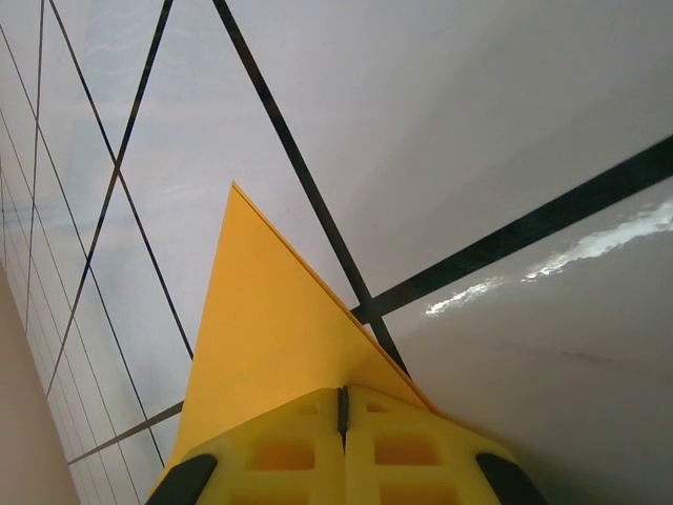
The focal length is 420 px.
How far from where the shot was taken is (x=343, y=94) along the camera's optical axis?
7.7 cm

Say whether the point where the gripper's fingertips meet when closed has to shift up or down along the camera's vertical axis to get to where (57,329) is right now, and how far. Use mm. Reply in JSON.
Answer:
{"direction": "down", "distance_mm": 34}

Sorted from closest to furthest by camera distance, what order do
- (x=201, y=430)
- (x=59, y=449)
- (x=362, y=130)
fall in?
(x=362, y=130) → (x=201, y=430) → (x=59, y=449)

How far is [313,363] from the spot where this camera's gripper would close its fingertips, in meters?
0.01

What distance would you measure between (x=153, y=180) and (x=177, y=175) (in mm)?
21

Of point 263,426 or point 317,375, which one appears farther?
point 317,375

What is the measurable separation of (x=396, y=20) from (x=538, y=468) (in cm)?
7.4

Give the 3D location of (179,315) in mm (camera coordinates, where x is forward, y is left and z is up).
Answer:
(158, 60, -22)

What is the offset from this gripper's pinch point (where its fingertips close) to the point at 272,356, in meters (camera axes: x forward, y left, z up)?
(0.021, 0.019, 0.007)

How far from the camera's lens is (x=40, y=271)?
0.39m

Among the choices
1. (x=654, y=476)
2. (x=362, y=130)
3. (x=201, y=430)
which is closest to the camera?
(x=654, y=476)

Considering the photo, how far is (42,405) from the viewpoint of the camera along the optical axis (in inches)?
24.50

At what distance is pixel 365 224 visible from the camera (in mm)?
80

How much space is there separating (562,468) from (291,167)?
0.07 meters

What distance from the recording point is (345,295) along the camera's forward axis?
0.289 feet

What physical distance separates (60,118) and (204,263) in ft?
0.52

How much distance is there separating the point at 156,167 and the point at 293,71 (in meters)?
0.08

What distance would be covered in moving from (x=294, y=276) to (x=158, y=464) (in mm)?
195

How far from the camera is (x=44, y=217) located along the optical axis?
0.31 m

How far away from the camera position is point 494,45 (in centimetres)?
5.6

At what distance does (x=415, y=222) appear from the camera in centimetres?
7.1

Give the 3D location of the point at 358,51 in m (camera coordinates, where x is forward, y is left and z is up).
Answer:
(0.072, -0.004, 0.036)

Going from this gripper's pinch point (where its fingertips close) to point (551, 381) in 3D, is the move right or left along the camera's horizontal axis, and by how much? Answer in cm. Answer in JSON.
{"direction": "right", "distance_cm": 2.9}

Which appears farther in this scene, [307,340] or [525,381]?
[307,340]

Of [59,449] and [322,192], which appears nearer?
[322,192]

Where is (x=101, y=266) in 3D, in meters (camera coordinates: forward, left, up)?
(0.225, 0.128, -0.005)

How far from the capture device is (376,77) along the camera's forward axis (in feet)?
0.23
